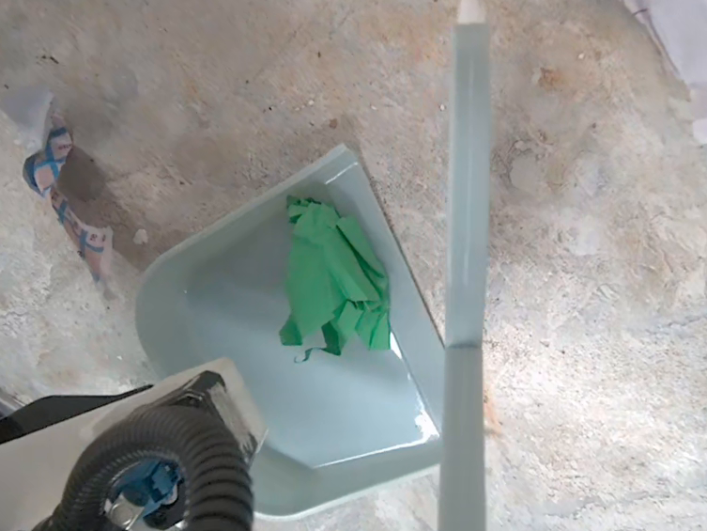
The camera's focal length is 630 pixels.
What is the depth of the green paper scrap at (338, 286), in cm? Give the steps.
Real size ≈ 5.4 cm
Edges: (334, 354), (343, 216)
Size in the image = √((343 - 334)² + (354 - 216)²) = 138 px
Depth = focal length × real size / size in the image = 630 × 5.4 / 138 = 24.7 cm
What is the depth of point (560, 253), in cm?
23.9
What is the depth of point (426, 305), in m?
0.263
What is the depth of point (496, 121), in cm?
23.3
